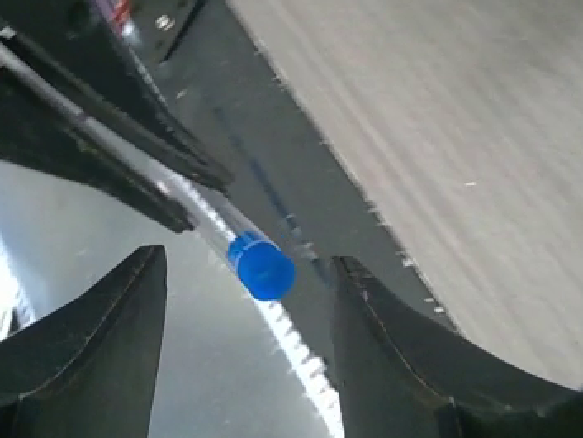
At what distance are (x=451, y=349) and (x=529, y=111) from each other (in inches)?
9.76

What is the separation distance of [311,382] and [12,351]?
0.374m

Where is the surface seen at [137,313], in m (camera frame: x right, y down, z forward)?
(-0.027, 0.016, 0.113)

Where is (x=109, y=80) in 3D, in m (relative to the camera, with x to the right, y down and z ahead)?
(-0.042, -0.032, 0.147)

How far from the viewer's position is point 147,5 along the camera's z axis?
0.482 m

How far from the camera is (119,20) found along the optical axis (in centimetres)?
50.4

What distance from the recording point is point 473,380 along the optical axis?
0.244ft

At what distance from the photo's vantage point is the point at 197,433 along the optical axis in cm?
54.7

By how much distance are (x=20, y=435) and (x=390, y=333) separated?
53 millimetres

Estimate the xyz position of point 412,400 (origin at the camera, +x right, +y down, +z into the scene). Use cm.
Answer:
(1.3, 2.0, 7.3)

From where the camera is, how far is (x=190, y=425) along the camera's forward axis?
1.805 feet

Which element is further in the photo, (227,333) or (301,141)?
(227,333)

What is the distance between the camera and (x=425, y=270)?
0.366 m

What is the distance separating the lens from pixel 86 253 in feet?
2.036

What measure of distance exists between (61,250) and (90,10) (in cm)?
56.1

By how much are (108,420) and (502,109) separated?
0.272 meters

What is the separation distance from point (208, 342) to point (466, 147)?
272mm

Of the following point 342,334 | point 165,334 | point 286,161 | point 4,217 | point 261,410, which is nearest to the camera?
point 342,334

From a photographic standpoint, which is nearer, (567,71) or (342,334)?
(342,334)

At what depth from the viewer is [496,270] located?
337 mm

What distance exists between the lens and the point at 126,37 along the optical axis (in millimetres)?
506

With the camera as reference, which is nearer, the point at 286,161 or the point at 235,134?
the point at 286,161

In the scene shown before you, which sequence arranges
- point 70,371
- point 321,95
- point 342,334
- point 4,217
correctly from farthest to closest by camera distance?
point 4,217 → point 321,95 → point 342,334 → point 70,371
